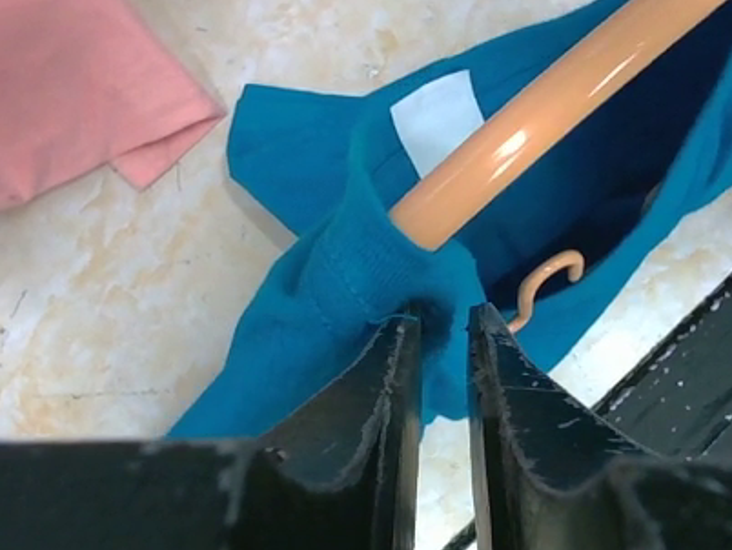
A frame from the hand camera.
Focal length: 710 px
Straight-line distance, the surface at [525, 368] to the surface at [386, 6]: forty-four centimetres.
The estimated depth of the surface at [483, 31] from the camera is forty-nine centimetres.
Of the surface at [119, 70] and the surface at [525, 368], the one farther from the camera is the surface at [119, 70].
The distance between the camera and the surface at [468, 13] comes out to forty-nine centimetres.
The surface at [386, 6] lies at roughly forty-nine centimetres from the camera.
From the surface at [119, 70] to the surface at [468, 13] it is twenty-four centimetres.
